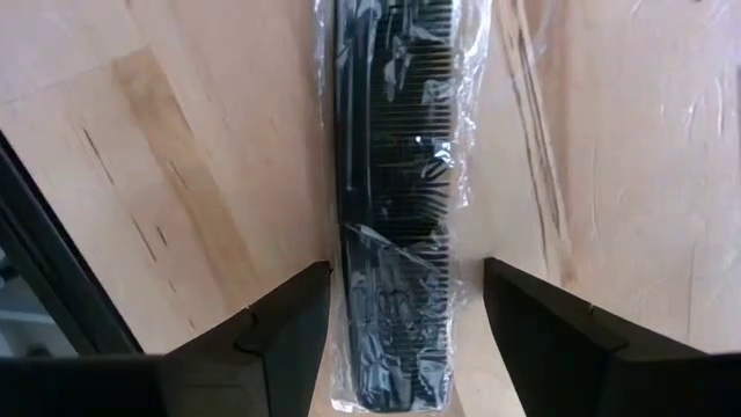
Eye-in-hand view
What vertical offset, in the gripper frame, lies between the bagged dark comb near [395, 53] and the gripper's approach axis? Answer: up: 0.059 meters
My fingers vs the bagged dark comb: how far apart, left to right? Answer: left: 0.006 meters
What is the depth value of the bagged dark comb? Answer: 0.084 meters
